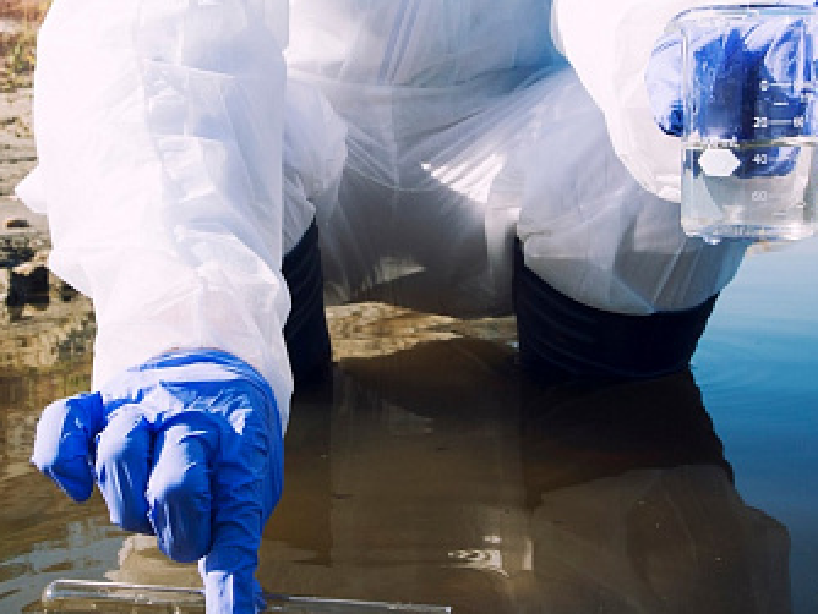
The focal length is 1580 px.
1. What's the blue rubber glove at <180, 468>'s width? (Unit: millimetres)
Approximately 95 mm.
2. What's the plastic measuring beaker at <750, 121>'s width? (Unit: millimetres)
Approximately 50 mm.
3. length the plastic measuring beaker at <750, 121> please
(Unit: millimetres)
Around 91 mm, longest side.
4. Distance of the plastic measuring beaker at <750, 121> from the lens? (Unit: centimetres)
Around 62.1 cm.
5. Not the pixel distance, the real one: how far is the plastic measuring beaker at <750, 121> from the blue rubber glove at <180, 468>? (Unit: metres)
Looks like 0.264 m.
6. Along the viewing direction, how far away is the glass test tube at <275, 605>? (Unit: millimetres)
Roughly 607 mm.
